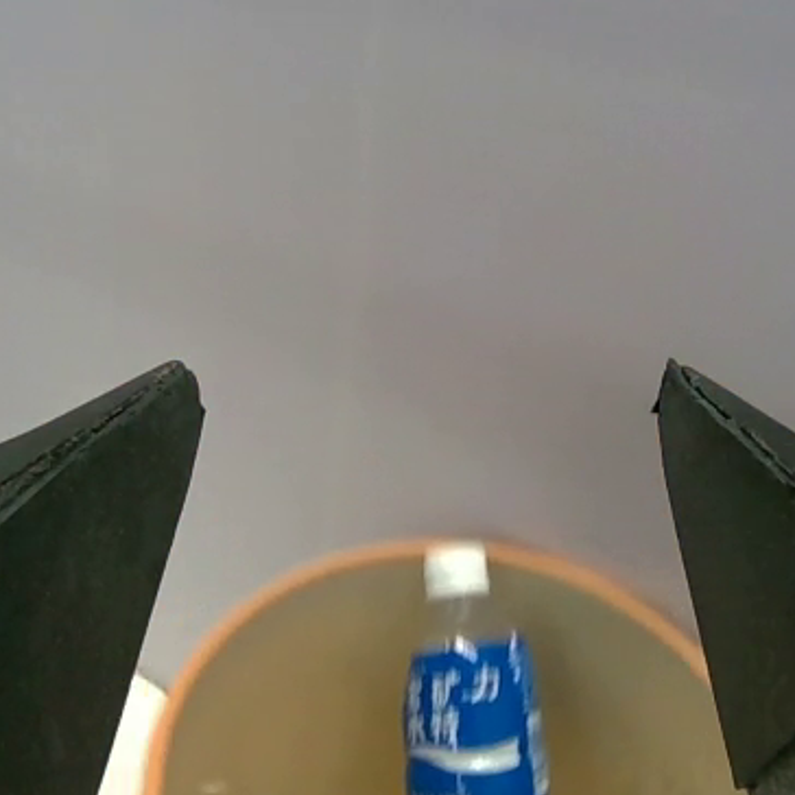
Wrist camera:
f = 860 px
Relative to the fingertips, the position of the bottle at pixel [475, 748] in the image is lower.
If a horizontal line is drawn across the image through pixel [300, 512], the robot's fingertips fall above it.
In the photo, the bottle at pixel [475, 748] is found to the right of the gripper.
